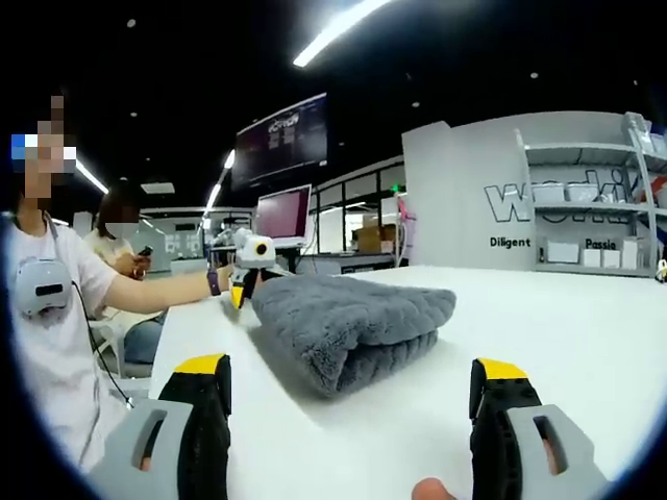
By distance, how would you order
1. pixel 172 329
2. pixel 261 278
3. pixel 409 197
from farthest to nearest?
pixel 409 197, pixel 261 278, pixel 172 329

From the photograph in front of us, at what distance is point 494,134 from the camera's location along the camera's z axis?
77.28 inches

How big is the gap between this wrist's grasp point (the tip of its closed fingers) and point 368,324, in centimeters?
2.4

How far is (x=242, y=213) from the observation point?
537.6 centimetres

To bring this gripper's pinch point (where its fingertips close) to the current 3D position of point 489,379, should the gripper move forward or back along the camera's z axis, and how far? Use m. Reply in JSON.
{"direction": "back", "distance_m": 0.055}

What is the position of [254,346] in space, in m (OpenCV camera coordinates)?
(-0.109, 0.101, 0.232)

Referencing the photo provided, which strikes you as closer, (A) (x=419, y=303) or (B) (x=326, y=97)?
(A) (x=419, y=303)

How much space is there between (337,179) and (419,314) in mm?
4886

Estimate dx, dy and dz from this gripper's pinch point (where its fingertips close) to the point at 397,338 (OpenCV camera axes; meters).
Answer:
(0.028, 0.006, 0.036)

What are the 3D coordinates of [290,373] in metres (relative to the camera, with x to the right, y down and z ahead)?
(-0.052, 0.103, 0.179)

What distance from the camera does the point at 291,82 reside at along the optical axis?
6.023 ft

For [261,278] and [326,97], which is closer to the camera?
[261,278]

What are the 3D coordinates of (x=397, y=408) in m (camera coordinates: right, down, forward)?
(0.036, 0.104, 0.128)

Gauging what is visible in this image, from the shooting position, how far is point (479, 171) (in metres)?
2.190

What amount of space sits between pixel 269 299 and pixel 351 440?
0.170 m

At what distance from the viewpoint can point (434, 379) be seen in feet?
0.523

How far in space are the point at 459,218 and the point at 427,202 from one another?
1.495 ft

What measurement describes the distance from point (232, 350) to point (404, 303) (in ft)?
0.636

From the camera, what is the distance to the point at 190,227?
4540mm

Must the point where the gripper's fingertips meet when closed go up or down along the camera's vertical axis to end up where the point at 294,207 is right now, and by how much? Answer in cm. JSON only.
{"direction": "up", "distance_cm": 27.8}

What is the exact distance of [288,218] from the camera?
2.967 ft

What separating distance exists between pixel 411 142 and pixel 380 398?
125.90 inches

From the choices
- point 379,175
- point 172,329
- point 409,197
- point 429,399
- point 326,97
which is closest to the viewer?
point 429,399

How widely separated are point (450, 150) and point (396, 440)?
2.982m

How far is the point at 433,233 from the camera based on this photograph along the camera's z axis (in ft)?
8.601

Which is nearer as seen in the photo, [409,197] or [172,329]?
[172,329]

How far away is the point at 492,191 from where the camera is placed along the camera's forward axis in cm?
212.2
